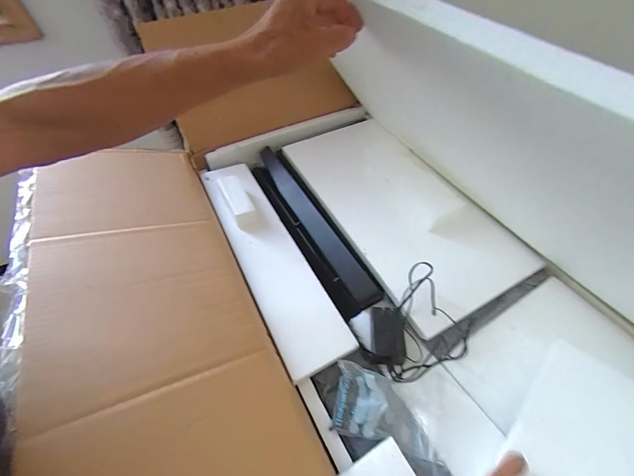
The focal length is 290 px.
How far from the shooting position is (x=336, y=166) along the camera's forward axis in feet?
2.269

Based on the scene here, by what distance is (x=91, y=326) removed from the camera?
0.343m

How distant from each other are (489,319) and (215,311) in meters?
0.427

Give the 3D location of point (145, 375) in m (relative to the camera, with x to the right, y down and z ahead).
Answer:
(-0.188, 0.151, 0.323)

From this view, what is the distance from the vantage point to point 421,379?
417 millimetres

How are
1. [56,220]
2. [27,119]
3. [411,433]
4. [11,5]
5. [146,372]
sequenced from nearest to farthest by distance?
[27,119]
[146,372]
[411,433]
[56,220]
[11,5]

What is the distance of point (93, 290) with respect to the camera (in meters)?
0.372

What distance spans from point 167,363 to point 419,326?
1.155ft

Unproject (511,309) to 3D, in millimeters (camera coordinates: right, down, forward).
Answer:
(319, 117, 484)

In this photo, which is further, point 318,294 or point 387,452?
point 318,294

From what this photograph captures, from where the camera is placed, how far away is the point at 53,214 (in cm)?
45.0

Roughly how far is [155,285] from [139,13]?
97.8 centimetres

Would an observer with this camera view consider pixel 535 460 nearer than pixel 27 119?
No

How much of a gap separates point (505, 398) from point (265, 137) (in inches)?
26.83

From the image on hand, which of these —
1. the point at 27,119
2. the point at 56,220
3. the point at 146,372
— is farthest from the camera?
the point at 56,220

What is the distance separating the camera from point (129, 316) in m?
0.364

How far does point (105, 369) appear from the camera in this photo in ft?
1.041

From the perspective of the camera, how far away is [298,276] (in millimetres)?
508

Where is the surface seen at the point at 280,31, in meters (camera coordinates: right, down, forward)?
(-0.034, -0.195, 0.278)

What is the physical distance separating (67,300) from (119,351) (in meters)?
0.096

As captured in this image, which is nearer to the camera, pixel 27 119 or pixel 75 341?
pixel 27 119

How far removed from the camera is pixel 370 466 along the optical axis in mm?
336

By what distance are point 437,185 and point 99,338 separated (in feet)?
1.955
